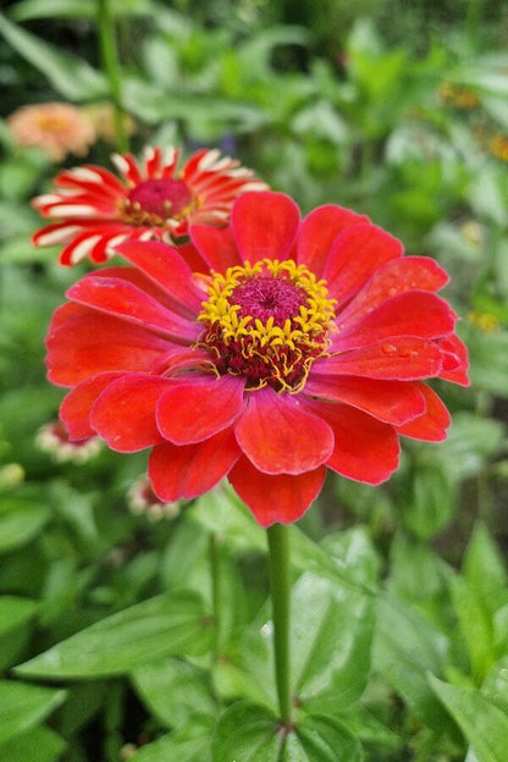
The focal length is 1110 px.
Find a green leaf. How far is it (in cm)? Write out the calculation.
Location: (128, 640)
Edges: (18, 672), (209, 618)
Span in the image = √((209 − 18)² + (672 − 618)²) = 198 px
True span ≈ 4.4 cm
Distance from the camera = focal length × true span / span in the image = 1110 × 4.4 / 198 = 24.7 cm
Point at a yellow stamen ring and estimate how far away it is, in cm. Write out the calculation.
Location: (261, 332)
Edges: (209, 294), (326, 349)
Span in the image = √((326 − 209)² + (349 − 294)²) = 129 px
True span ≈ 2.6 cm
Distance from the camera = focal length × true span / span in the image = 1110 × 2.6 / 129 = 22.4 cm
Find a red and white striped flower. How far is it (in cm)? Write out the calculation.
Location: (139, 200)
Edges: (34, 235), (252, 174)
Span in the image = √((252 − 34)² + (235 − 174)²) = 226 px
True span ≈ 5.5 cm
Distance from the camera = focal length × true span / span in the image = 1110 × 5.5 / 226 = 27.0 cm
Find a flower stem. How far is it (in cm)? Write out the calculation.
Location: (281, 612)
Edges: (279, 524), (286, 724)
Span in the image = √((286 − 279)² + (724 − 524)²) = 200 px
True span ≈ 3.9 cm
Distance from the camera = focal length × true span / span in the image = 1110 × 3.9 / 200 = 21.6 cm
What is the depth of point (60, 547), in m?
0.355
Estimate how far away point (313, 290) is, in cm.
23.2
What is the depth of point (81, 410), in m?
0.209
